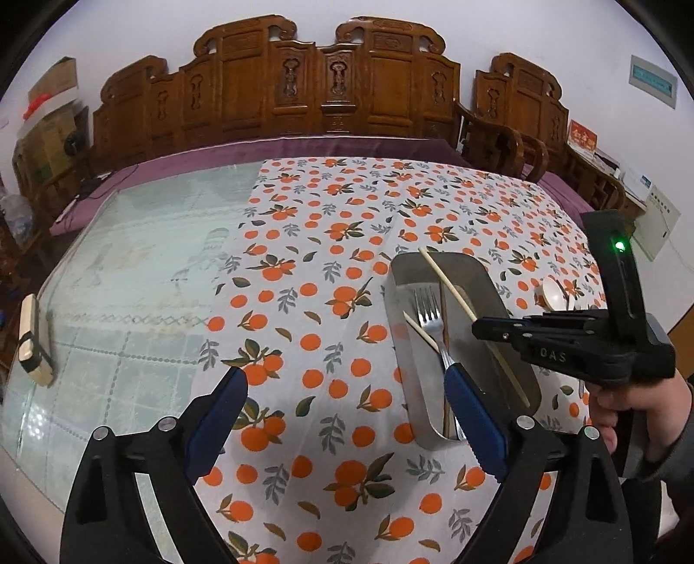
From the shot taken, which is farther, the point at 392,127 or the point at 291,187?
the point at 392,127

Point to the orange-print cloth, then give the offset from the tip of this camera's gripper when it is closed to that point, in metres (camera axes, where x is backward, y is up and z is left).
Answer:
(329, 278), offset (-0.212, 0.057, 0.022)

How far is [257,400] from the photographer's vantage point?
0.24m

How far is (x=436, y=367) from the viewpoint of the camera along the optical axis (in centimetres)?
26.6

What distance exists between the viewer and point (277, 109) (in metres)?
1.00

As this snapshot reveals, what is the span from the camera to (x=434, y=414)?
0.23 m

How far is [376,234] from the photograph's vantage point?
1.338 feet

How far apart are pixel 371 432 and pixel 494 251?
0.35 meters

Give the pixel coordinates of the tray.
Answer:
(401, 303)

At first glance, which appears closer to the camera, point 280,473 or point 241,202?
point 280,473

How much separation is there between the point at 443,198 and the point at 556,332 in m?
0.43

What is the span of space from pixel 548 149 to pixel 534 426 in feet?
5.88

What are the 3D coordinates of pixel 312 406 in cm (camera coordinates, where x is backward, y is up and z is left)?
(-23.7, -10.5, 3.2)

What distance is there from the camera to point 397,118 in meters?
1.05

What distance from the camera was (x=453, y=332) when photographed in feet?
0.97

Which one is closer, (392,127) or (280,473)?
(280,473)

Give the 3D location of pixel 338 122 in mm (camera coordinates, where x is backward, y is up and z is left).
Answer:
(-1060, 806, 40)

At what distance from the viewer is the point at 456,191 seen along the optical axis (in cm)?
52.9

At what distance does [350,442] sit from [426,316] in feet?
0.55
